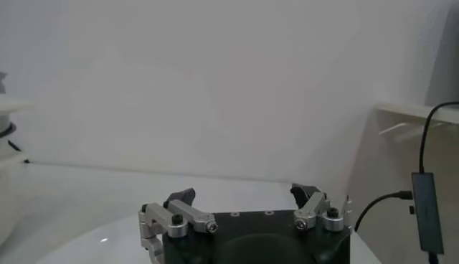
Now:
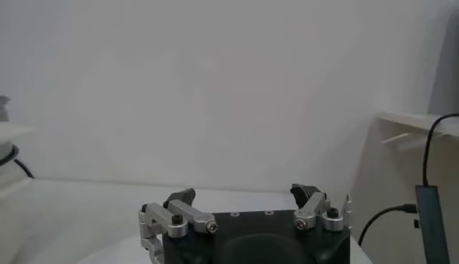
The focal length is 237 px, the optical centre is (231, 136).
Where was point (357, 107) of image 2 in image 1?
[356, 97]
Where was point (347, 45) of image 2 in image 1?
[348, 34]
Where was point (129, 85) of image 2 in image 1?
[127, 69]
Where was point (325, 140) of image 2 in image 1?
[323, 129]
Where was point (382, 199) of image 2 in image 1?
[378, 189]
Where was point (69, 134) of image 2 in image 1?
[66, 118]
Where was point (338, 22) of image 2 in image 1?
[339, 10]
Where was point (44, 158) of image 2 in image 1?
[39, 142]
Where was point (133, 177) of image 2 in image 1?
[130, 163]
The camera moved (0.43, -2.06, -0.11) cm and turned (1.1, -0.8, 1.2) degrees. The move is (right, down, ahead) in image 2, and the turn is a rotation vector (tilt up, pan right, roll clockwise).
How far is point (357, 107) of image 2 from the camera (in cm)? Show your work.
Same point in image 1: (356, 97)
Lens distortion: small
Without the rotation = (356, 97) rotated by (-1.1, 0.8, -1.2) degrees = (359, 99)
Shift in y = 99 − 107 = -8 px, too small to triangulate
Depth ≈ 57.7 cm
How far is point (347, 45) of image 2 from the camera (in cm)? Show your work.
Same point in image 1: (348, 34)
Lens distortion: small
Without the rotation = (348, 34) rotated by (-1.1, 0.8, -1.2) degrees = (349, 36)
Shift in y = 36 − 45 = -9 px, too small to triangulate
Depth ≈ 54.1 cm
